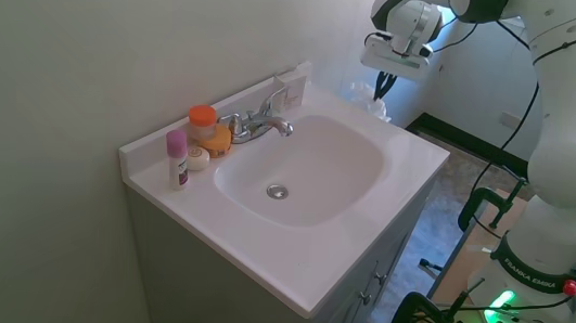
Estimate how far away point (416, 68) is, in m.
1.219
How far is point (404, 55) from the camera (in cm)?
118.9
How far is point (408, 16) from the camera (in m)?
1.022
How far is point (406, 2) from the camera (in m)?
0.944
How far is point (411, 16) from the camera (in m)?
1.022
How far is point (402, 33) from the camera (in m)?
1.052
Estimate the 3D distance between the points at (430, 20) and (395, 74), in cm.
22.4
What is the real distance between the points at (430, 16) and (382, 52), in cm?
19.4
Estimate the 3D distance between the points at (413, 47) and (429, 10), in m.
0.142
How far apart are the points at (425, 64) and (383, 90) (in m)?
0.139
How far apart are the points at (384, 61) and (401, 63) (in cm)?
5.0
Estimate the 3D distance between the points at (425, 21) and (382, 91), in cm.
27.9
